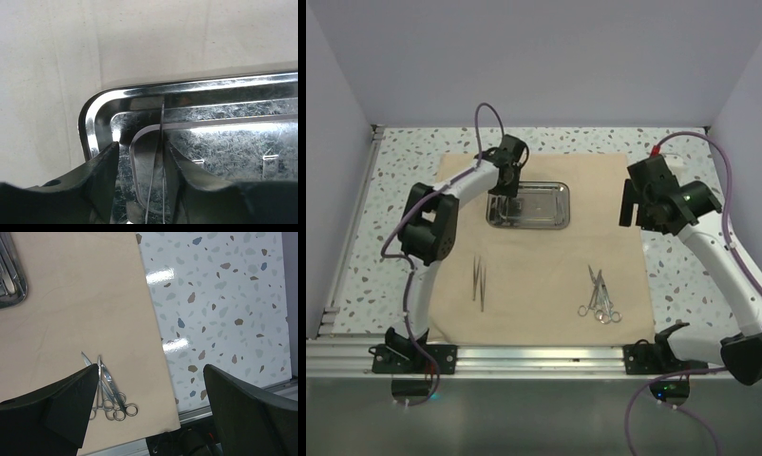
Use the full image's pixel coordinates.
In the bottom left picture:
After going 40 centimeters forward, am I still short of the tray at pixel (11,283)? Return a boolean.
false
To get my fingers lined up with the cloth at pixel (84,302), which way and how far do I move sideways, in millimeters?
124 to the left
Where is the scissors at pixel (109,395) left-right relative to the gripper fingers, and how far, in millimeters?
87 to the left
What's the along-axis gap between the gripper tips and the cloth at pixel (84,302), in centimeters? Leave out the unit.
19.5
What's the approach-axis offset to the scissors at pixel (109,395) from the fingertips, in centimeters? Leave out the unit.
8.2
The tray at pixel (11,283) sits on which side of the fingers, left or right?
left
